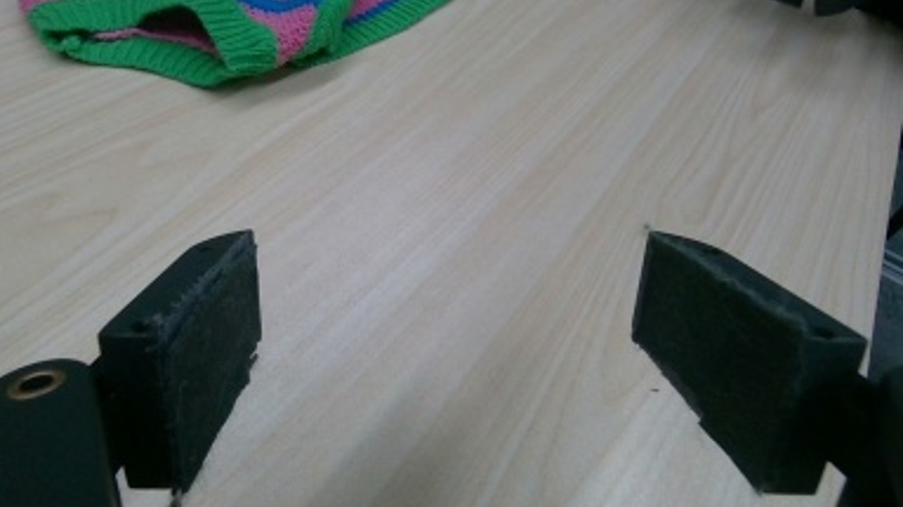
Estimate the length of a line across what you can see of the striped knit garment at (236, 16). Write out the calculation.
Physical span ≈ 19.0 cm
Edge pixels: (29, 16), (420, 16)
Span in pixels = 420 − 29 = 391 px
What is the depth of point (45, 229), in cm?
17.3
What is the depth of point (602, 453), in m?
0.146
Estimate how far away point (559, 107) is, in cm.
25.0
